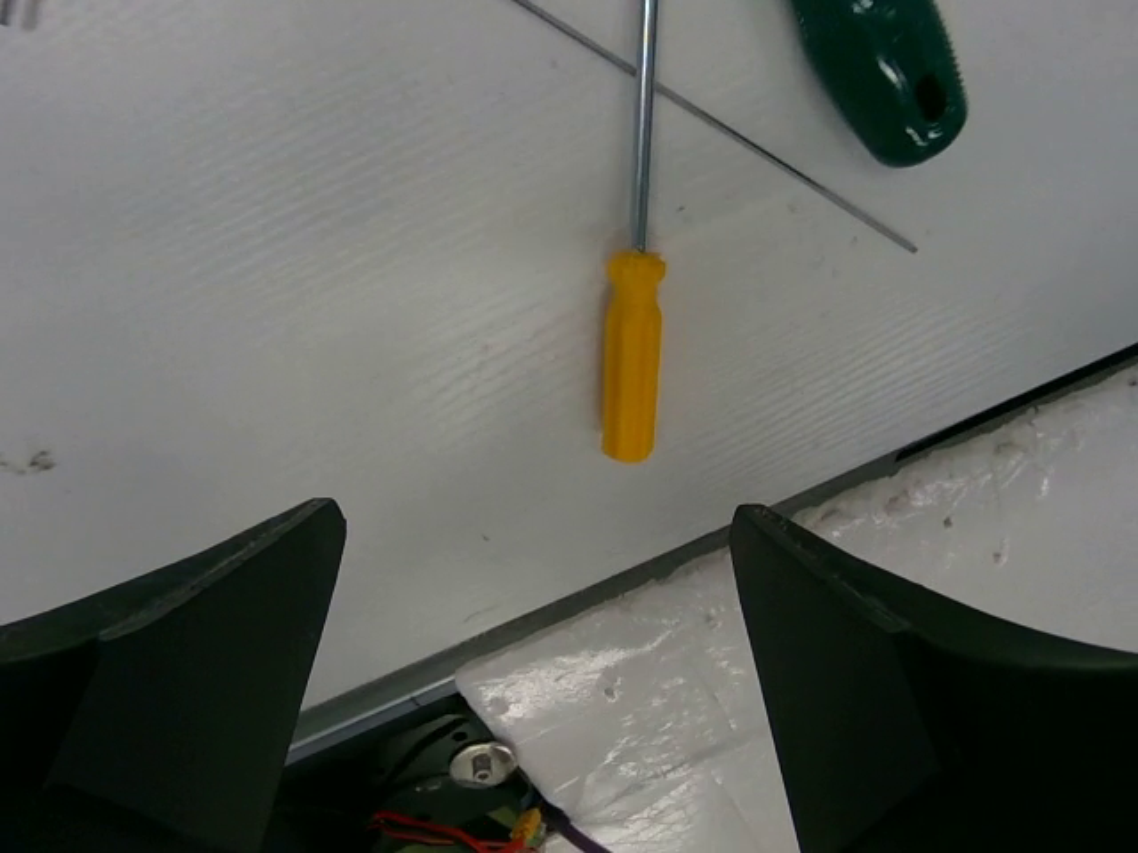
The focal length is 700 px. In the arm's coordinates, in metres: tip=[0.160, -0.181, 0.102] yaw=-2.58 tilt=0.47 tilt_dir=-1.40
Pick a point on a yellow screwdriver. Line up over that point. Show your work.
Yellow screwdriver: at (633, 324)
Spot straight below the gripper: (496, 377)
Gap right in the picture ~ 0.041 m
Gap up in the picture ~ 0.019 m
Picture right, in the arm's axes = (cos(yaw), sin(yaw)) = (cos(-2.58), sin(-2.58)) = (-0.846, -0.533)
Picture up, in the arm's axes = (-sin(yaw), cos(yaw)) = (0.533, -0.846)
Move = gap right * picture right + gap up * picture up = 0.041 * (-0.846, -0.533) + 0.019 * (0.533, -0.846) = (-0.025, -0.038) m
New position = tip + move = (0.160, -0.181) + (-0.025, -0.038) = (0.135, -0.219) m
Distance to move = sqrt((-0.025)**2 + (-0.038)**2) = 0.045 m
Lined up before moving (within 0.02 m)? 0.045 >= 0.02, so no
